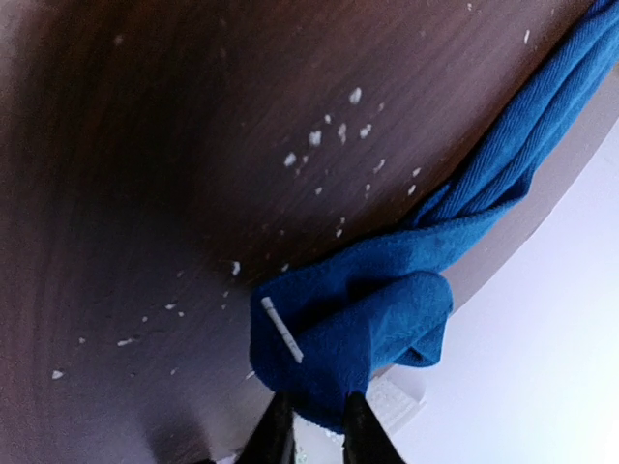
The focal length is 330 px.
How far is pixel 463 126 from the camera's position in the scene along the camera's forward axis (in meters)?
0.117

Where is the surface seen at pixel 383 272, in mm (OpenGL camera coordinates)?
(30, -18, -139)

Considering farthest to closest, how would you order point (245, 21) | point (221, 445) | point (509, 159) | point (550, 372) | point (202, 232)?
point (550, 372), point (221, 445), point (509, 159), point (202, 232), point (245, 21)

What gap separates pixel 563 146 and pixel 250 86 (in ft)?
1.042

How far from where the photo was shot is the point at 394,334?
0.132 meters

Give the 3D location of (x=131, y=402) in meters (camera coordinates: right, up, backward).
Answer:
(-0.090, -0.085, -0.129)

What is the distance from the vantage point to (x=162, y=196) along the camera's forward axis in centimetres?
6.8

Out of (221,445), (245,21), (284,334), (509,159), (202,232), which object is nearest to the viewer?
(245,21)

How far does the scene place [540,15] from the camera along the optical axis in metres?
0.091

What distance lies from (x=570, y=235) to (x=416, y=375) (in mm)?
413

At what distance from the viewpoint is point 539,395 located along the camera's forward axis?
463 mm

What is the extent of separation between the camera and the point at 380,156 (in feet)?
0.332

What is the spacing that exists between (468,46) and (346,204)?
6.7 cm

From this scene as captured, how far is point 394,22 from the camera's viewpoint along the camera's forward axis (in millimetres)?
66

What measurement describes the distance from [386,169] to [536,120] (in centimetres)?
9.0

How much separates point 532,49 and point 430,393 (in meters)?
0.646

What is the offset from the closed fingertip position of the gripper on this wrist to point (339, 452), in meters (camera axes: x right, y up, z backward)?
(0.031, -0.225, -0.253)

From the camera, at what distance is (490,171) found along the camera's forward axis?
0.434ft

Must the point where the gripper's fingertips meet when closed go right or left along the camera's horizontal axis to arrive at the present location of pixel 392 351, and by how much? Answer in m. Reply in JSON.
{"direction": "right", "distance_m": 0.034}

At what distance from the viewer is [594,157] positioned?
0.465 meters

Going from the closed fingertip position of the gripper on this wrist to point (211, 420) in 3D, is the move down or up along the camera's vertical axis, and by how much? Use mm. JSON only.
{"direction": "down", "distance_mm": 94}

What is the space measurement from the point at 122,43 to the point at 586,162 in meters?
0.678

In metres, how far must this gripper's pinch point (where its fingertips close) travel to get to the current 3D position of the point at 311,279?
0.047

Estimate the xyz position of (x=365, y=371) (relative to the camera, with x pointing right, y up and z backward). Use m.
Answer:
(0.017, -0.046, -0.100)

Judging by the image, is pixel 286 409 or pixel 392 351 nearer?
pixel 286 409

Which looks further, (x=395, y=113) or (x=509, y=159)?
(x=509, y=159)

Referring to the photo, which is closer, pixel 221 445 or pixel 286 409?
pixel 286 409
